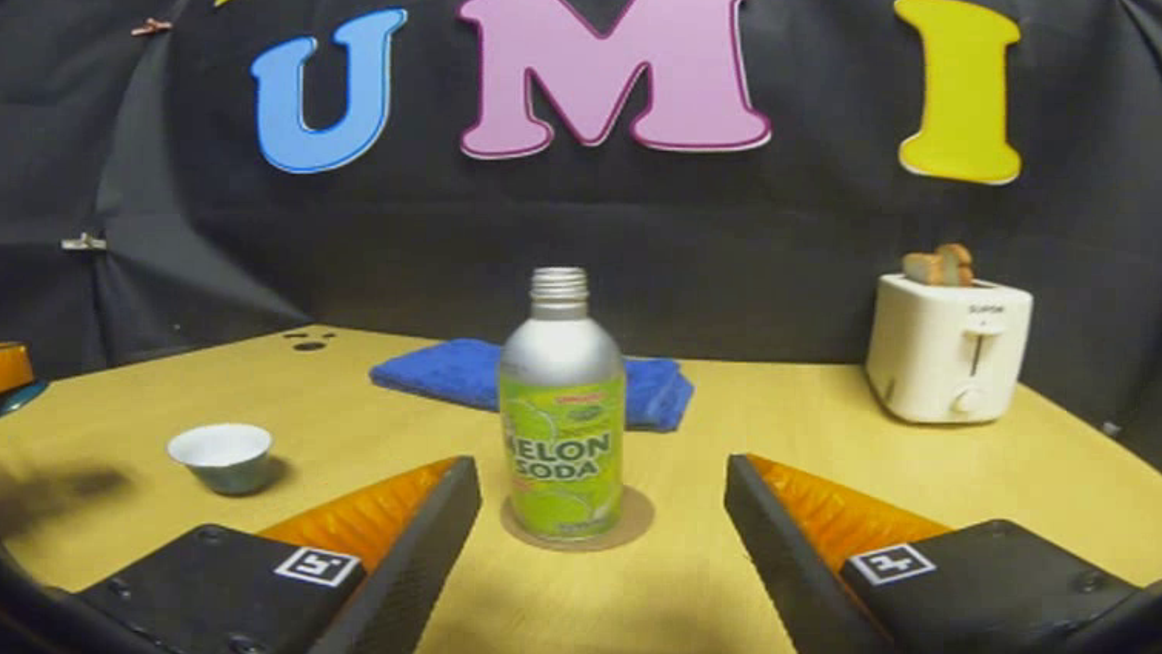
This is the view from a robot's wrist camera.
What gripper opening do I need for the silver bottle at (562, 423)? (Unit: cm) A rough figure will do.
7 cm
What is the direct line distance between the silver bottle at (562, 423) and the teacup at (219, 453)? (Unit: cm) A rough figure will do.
32 cm
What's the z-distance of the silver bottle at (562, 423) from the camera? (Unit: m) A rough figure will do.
0.25 m
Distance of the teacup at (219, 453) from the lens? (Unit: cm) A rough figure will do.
29 cm
